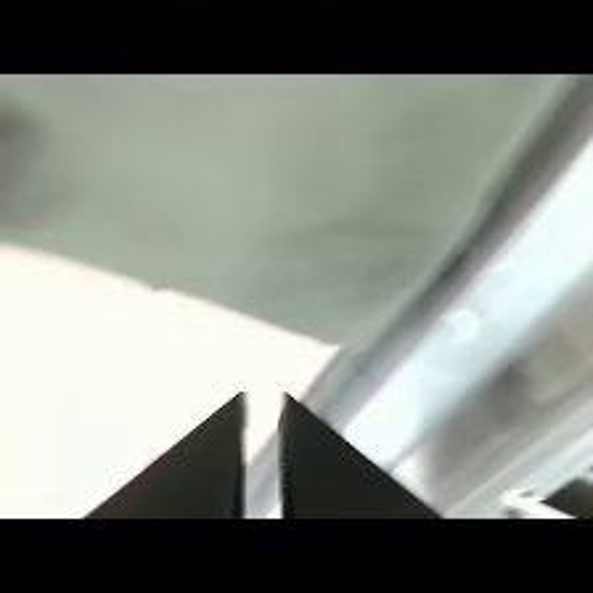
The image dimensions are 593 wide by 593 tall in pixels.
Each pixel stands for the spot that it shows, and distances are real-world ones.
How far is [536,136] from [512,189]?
0.024 metres

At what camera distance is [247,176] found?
11.11 inches

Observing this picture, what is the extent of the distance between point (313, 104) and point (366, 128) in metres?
0.025

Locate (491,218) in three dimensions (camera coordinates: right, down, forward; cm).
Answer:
(10.8, -5.1, 28.0)

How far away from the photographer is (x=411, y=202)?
28.0 cm

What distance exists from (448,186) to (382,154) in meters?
0.034

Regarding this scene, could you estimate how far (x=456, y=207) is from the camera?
0.279 metres

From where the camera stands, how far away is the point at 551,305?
1.007ft

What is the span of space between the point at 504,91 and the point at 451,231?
6.5 centimetres

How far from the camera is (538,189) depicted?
0.881 feet

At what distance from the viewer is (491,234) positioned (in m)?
0.285

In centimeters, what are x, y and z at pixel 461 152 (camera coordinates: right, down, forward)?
(8.8, -7.7, 26.3)

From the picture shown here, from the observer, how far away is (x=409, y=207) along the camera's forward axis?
0.282m

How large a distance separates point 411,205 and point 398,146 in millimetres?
29

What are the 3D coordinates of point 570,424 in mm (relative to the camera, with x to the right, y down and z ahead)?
(183, 56, 356)

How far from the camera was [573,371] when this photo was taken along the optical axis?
1.091ft

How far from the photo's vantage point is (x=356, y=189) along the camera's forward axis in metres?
0.280

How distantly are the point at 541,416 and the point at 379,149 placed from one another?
0.194m
